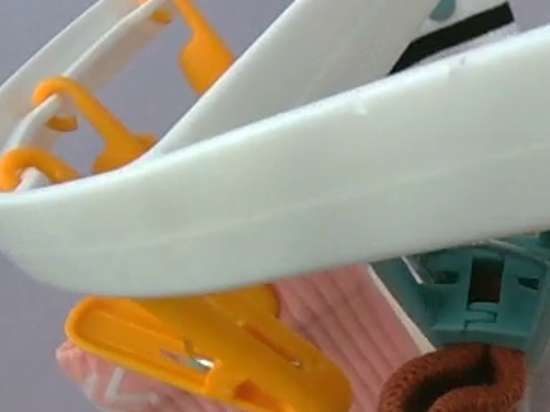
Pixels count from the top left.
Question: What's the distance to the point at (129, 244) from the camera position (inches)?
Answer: 5.2 inches

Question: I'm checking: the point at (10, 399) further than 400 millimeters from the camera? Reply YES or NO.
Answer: YES

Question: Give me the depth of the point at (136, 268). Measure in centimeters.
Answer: 13.6 centimeters

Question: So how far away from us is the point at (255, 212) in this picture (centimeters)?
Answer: 11.7 centimeters

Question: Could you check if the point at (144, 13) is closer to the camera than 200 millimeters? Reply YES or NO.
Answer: NO

